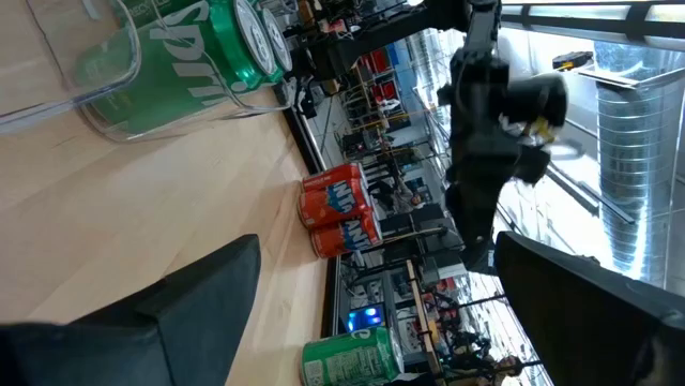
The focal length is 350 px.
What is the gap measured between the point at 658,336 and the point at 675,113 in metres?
3.515

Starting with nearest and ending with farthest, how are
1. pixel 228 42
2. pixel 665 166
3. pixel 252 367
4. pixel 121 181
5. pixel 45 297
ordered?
pixel 45 297 → pixel 228 42 → pixel 121 181 → pixel 252 367 → pixel 665 166

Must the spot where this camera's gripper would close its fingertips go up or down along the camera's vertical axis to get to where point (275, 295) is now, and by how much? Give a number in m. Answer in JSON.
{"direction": "down", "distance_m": 0.110}

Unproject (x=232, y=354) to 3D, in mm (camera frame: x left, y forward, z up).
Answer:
(27, 88, -40)

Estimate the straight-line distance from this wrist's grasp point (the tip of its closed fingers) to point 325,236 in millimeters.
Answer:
585

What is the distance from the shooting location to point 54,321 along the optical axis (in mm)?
187

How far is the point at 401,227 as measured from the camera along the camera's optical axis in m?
3.711

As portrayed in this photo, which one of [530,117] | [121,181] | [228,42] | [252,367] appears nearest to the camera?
[228,42]

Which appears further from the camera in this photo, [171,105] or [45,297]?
[171,105]

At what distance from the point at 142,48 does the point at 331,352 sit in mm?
388

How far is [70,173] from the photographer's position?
219 millimetres

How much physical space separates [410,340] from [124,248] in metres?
2.853

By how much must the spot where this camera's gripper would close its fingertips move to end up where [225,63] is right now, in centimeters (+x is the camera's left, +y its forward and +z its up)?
(8.7, 12.4, 10.6)

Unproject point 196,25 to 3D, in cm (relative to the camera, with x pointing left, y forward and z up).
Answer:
(9.4, 22.8, 11.2)

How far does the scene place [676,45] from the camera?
224.3 centimetres

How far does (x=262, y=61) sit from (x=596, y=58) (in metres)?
3.660

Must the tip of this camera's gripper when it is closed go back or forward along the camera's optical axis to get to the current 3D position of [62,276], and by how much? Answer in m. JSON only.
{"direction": "forward", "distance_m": 0.089}

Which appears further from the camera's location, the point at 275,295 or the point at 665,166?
the point at 665,166

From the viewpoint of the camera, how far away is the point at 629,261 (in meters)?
3.084

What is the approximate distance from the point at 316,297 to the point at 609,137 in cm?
320.8

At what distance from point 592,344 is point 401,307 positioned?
3084 millimetres

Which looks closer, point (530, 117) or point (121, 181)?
point (121, 181)

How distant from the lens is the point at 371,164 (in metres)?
4.428

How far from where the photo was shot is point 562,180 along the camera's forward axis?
3.787m

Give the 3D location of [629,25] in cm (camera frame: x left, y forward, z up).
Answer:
(-211.0, 250.5, 123.0)

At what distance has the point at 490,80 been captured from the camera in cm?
45.0

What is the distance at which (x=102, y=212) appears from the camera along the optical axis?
0.767ft
